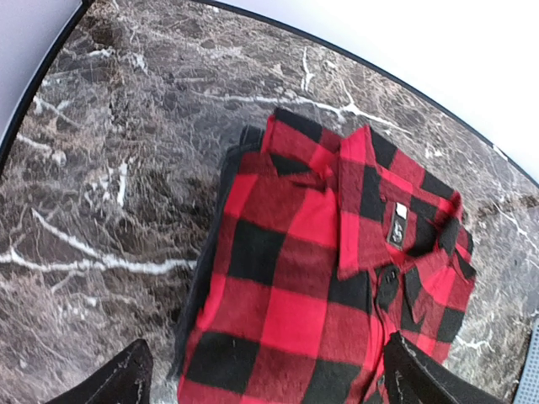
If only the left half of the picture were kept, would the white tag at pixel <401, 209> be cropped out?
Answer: yes
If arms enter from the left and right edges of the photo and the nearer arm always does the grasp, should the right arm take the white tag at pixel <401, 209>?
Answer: yes
